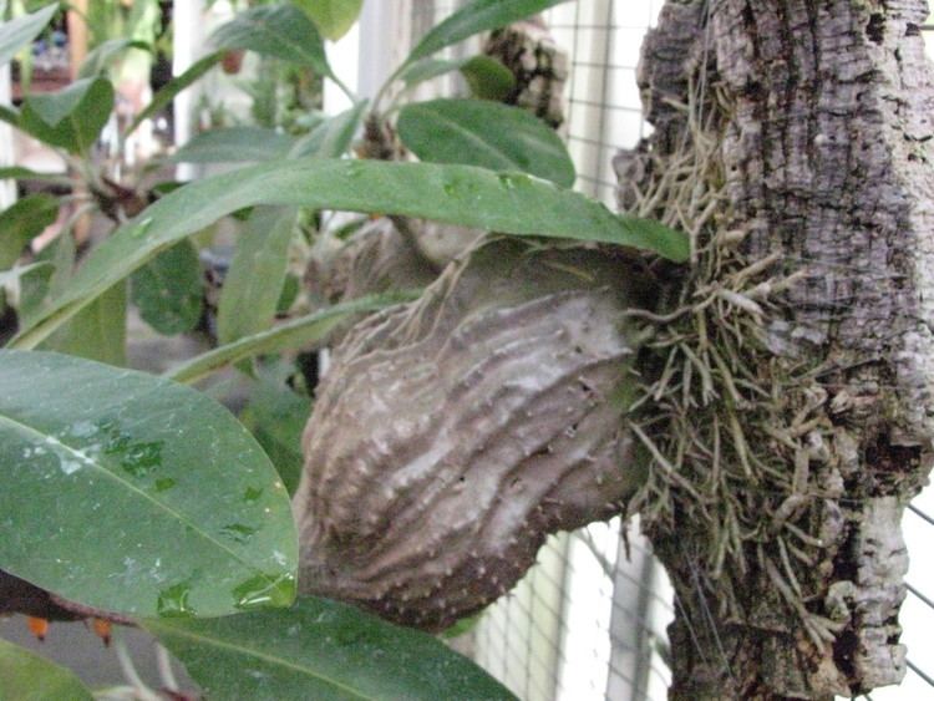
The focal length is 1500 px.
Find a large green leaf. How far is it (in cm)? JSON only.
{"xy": [356, 193], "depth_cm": 47.4}
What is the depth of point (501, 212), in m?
0.485
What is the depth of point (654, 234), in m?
0.509
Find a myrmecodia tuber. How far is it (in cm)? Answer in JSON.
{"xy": [467, 433], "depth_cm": 50.7}
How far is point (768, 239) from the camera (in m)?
0.502
